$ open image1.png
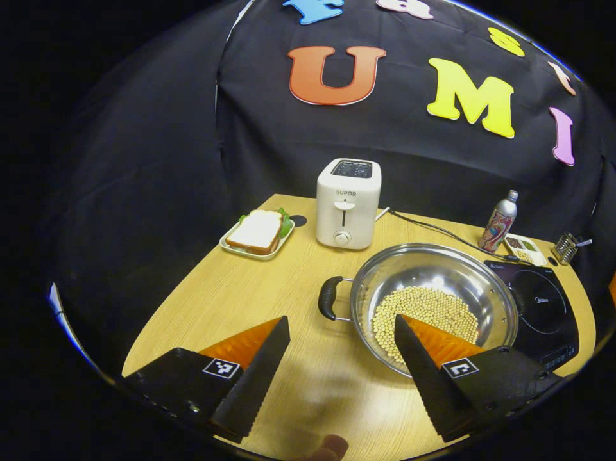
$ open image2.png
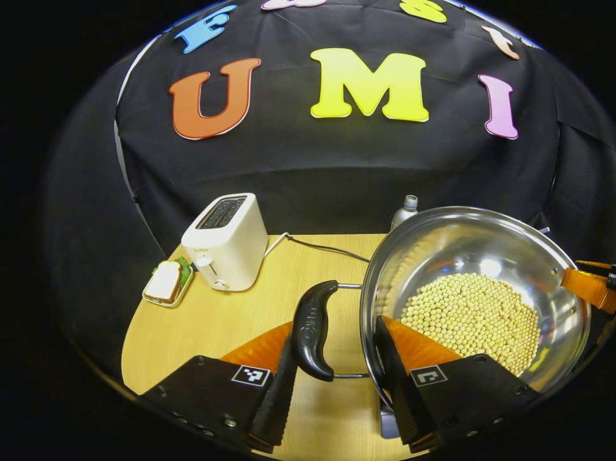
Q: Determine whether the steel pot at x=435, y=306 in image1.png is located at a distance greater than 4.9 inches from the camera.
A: Yep.
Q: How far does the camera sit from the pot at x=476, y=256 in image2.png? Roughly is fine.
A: 8 inches.
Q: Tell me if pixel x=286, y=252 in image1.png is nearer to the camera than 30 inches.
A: Yep.
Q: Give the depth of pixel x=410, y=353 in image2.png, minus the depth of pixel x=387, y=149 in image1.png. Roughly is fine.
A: -18 inches.
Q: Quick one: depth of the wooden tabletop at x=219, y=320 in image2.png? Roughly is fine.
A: 13 inches.
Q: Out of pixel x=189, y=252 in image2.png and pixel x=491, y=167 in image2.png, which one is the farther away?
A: Pixel x=491, y=167 in image2.png.
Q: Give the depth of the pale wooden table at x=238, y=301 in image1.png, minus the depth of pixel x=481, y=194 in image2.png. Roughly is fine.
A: -8 inches.
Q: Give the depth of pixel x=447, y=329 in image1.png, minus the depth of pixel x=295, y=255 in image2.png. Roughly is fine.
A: -11 inches.
